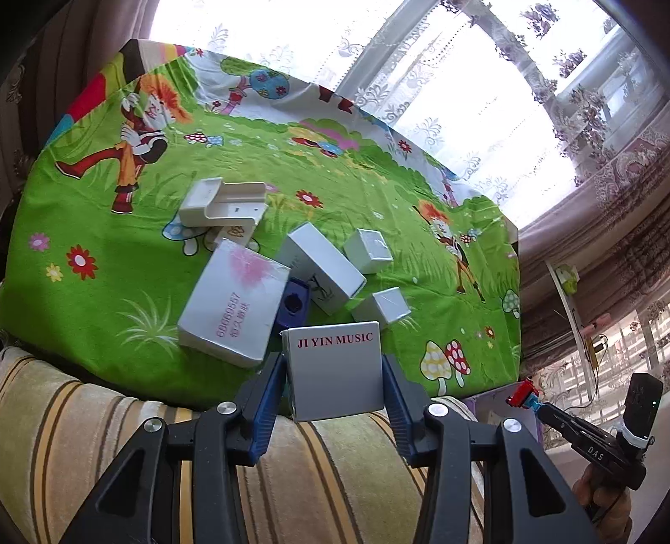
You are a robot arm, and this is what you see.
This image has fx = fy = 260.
- is pixel column 359, row 258 more distant from the lens than the white box @ column 336, row 379
(Y/N)
- Y.
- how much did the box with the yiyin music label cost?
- can't tell from the photo
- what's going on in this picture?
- a black gripper has a white box between its jaws in front of a green cartoon-print cloth with several other boxes on it, near a curtained window, while a hand holds another device off to the right.
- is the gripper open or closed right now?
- it's partly open, with its jaws on either side of a white box.
